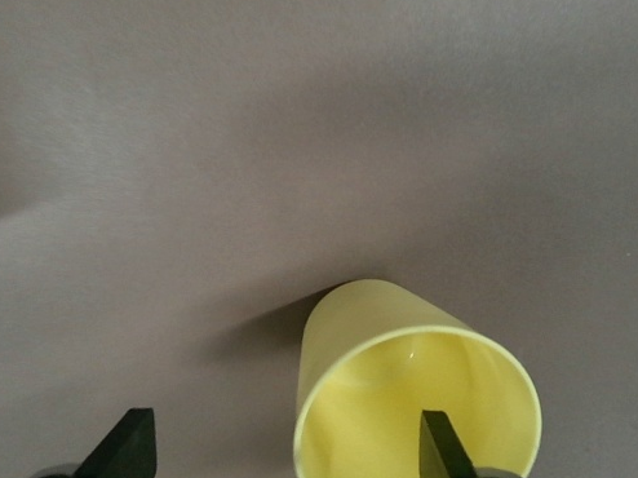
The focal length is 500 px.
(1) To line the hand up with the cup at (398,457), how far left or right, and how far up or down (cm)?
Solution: 4.1 to the right, 1.6 down
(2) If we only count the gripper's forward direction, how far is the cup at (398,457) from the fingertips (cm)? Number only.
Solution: 2.2
